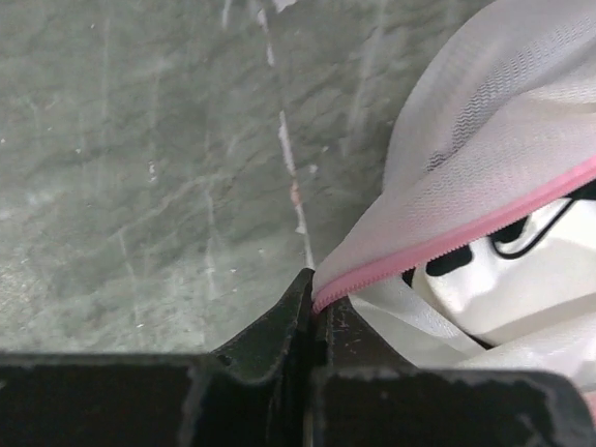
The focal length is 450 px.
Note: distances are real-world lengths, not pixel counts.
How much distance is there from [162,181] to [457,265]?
113 millimetres

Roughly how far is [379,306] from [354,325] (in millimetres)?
61

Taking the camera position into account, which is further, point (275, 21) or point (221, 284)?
point (221, 284)

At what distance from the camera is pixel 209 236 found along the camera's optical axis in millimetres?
176

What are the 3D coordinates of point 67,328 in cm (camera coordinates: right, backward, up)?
(-8.5, -17.4, -3.9)

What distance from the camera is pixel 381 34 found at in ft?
0.537

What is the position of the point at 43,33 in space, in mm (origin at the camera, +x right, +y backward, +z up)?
(-75, -139, 56)

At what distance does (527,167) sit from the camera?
106 mm

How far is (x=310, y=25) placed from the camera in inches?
6.16

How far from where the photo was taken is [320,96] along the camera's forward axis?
16.7 centimetres

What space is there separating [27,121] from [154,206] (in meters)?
0.046

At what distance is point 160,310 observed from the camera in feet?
0.596

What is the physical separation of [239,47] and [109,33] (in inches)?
1.57

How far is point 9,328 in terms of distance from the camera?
0.169m

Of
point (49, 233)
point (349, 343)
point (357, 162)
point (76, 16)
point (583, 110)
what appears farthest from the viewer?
point (357, 162)

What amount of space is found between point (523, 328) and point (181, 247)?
0.456 feet

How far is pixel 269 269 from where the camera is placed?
0.188m

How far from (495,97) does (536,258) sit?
80mm

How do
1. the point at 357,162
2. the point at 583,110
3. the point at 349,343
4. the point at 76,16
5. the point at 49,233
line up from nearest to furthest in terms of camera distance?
1. the point at 349,343
2. the point at 583,110
3. the point at 76,16
4. the point at 49,233
5. the point at 357,162

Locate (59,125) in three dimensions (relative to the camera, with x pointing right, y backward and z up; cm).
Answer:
(-7.5, -14.9, 3.1)

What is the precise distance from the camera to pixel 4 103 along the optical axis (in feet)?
0.470

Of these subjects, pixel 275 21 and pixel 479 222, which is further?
pixel 275 21

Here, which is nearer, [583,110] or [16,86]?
[583,110]
